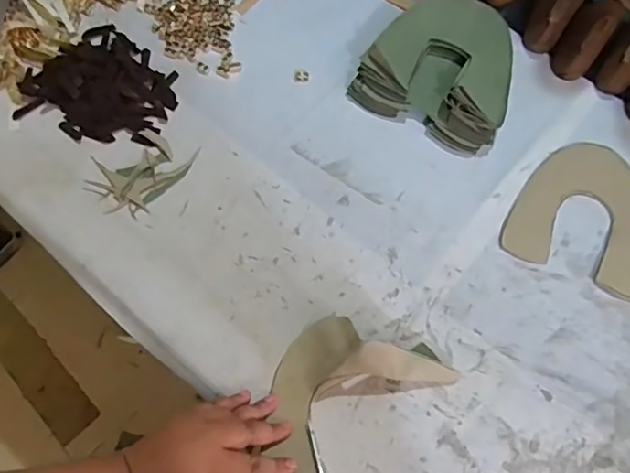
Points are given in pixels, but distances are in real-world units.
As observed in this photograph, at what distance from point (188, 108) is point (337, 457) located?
1.348ft

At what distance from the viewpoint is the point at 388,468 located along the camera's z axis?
516mm

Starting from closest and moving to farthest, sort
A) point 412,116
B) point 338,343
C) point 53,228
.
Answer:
point 338,343
point 53,228
point 412,116

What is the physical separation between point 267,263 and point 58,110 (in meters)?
0.304

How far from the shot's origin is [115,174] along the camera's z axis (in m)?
0.600

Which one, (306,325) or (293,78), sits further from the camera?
(293,78)

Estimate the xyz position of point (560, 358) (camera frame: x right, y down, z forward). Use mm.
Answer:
(245, 121, 570)

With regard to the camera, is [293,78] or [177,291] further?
[293,78]

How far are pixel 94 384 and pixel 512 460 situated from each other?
100.1 centimetres

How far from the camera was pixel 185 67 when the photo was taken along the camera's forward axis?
0.658 meters

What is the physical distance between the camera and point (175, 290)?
1.830ft

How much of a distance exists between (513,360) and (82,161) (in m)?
0.502

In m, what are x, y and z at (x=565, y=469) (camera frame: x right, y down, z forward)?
(0.230, 0.215, 0.529)

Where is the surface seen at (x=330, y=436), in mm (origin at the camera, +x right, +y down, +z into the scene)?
(13, 186, 520)

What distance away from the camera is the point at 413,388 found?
21.52 inches

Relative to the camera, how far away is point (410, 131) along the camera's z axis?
2.134 ft

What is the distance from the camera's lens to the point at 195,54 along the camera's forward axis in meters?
0.664

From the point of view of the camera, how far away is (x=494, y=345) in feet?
1.858

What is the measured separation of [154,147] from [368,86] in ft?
0.830

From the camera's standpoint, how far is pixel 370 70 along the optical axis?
24.84 inches

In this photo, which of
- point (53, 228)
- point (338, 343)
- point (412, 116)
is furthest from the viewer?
point (412, 116)

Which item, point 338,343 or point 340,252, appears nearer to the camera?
point 338,343

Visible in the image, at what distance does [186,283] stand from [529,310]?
355 mm
